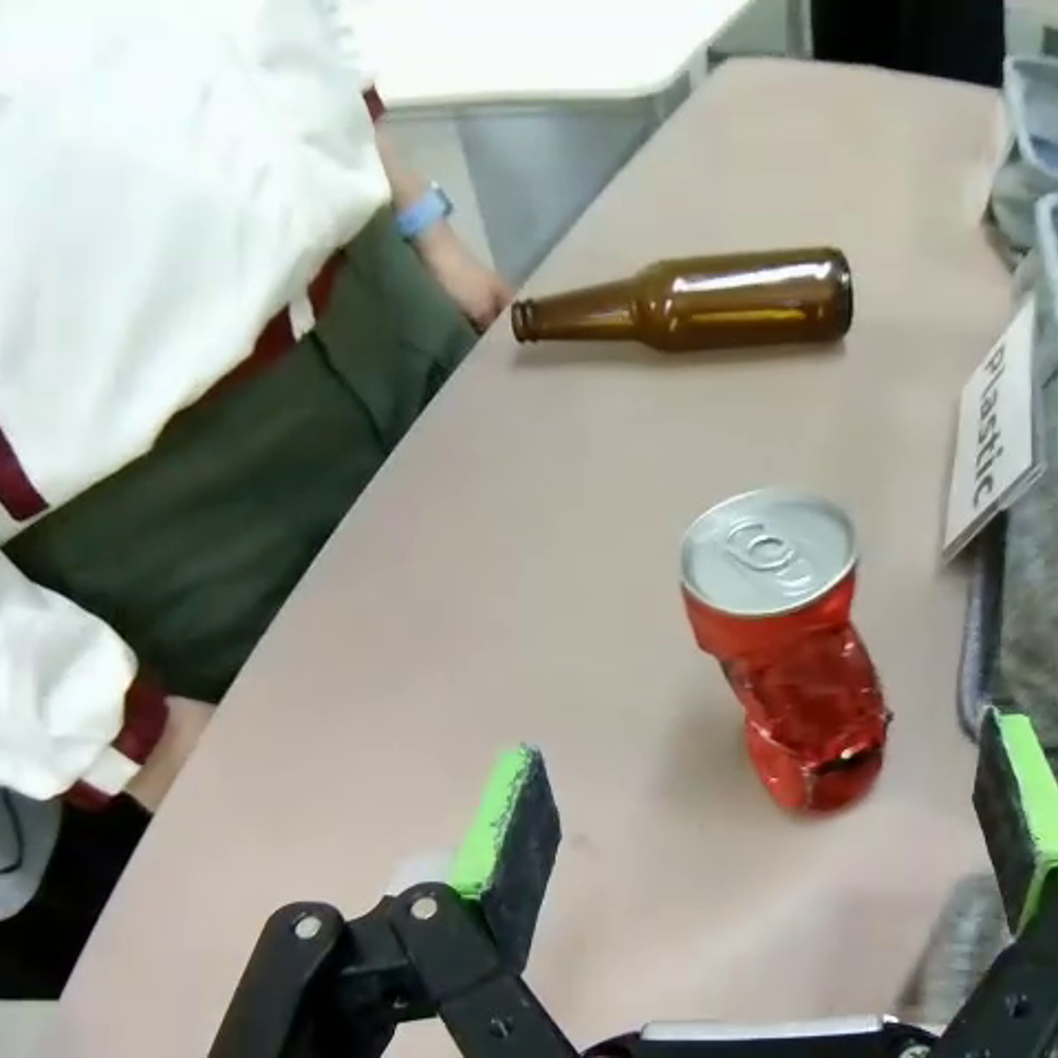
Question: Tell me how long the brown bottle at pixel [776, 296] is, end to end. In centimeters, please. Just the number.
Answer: 19.5

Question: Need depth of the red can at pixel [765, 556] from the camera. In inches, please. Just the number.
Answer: 8.6

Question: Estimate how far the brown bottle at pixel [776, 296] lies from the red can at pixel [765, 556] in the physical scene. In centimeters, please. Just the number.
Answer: 25.3

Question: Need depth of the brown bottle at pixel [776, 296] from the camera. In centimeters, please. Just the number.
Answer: 42.4

